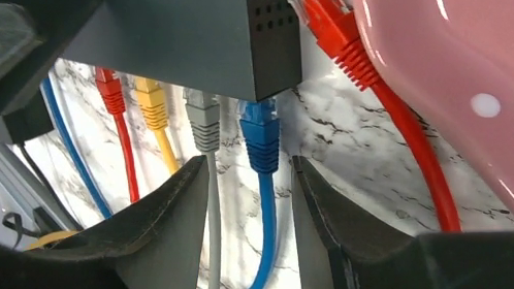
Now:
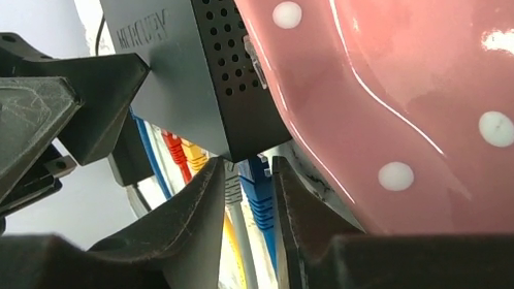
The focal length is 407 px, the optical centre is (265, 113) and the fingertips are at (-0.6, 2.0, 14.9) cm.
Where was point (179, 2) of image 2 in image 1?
out of view
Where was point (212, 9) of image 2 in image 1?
out of view
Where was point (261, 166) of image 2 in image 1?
[269, 109]
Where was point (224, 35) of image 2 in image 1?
out of view
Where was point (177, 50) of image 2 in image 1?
out of view
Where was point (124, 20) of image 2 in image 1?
out of view
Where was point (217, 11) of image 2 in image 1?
out of view
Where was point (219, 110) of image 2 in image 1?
[250, 47]
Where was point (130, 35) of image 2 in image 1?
out of view
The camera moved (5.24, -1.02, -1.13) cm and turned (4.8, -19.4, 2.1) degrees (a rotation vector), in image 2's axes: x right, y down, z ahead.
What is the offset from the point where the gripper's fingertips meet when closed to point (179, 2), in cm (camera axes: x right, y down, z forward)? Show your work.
Same point in image 1: out of view, so can't triangulate
Depth by eye ≈ 13.5 cm
Right of the camera = (x − centre x) × depth / focal length = (179 − 265) × 13.5 / 407 = -2.9 cm
Down from the camera = (y − centre y) × depth / focal length = (2 − 113) × 13.5 / 407 = -3.7 cm
From the fingertips = (right, down, depth) − fingertips = (-2.9, -3.7, 13.5) − (-0.6, 2.0, 14.9) = (-2.3, -5.7, -1.4) cm
Between the fingers? no
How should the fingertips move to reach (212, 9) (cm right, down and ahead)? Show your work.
Same point in image 1: out of view, so can't triangulate
Depth by eye ≈ 12.9 cm
Right of the camera = (x − centre x) × depth / focal length = (212 − 265) × 12.9 / 407 = -1.7 cm
Down from the camera = (y − centre y) × depth / focal length = (9 − 113) × 12.9 / 407 = -3.3 cm
From the fingertips = (right, down, depth) − fingertips = (-1.7, -3.3, 12.9) − (-0.6, 2.0, 14.9) = (-1.1, -5.3, -2.0) cm
Between the fingers? no
